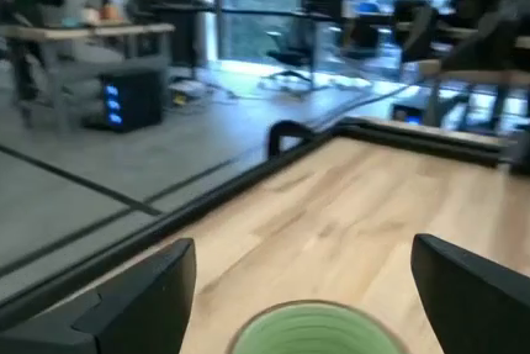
Prompt: What's the left-right separation from the fingertips to the green mug in millimeters?
Response: right: 16

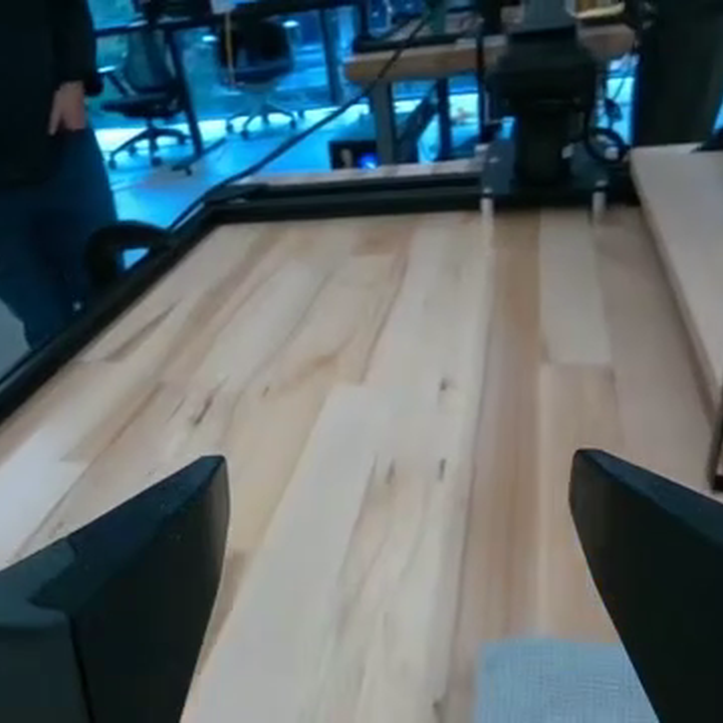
Prompt: What's the left-right separation from the fingertips to the grey cloth at column 551, row 681 in millimeters?
Response: right: 62

